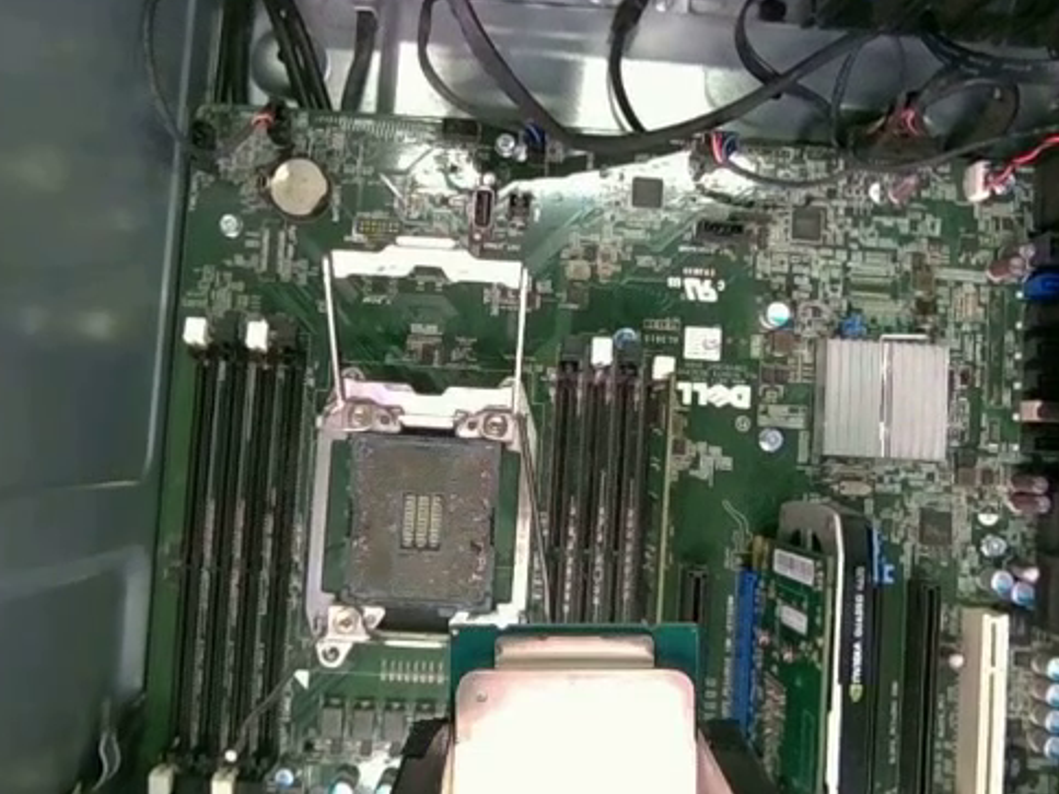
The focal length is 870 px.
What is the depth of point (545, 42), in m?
0.327
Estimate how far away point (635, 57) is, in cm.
32.7
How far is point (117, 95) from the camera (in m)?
0.253
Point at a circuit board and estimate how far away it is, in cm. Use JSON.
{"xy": [683, 327], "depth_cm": 30.9}
